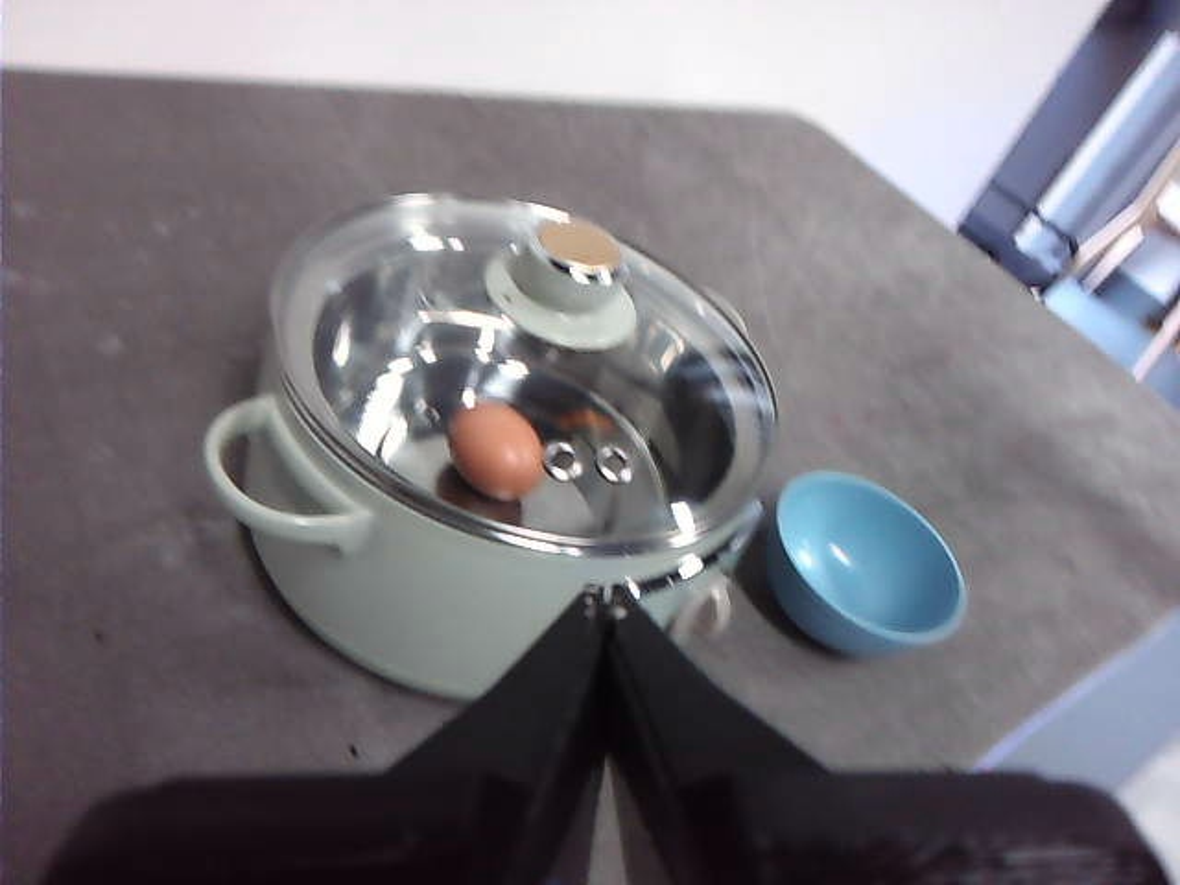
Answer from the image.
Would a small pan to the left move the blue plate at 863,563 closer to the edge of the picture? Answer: yes
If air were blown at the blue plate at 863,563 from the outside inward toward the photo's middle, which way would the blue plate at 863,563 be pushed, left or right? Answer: left
